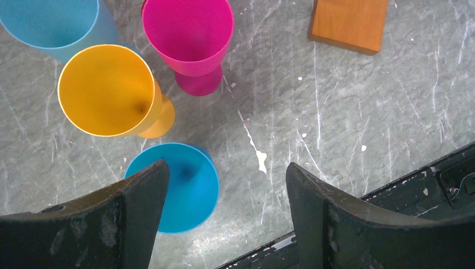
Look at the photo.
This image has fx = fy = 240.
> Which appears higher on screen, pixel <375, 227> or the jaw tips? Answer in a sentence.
The jaw tips are higher in the photo.
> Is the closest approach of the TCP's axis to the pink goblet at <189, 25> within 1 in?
nope
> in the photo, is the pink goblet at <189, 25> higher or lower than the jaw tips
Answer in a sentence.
In the photo, the pink goblet at <189, 25> appears higher than the jaw tips.
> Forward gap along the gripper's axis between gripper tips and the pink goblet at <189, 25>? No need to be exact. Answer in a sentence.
Moving straight along its axis, the tool tip reaches the level of the pink goblet at <189, 25> after 20 cm.
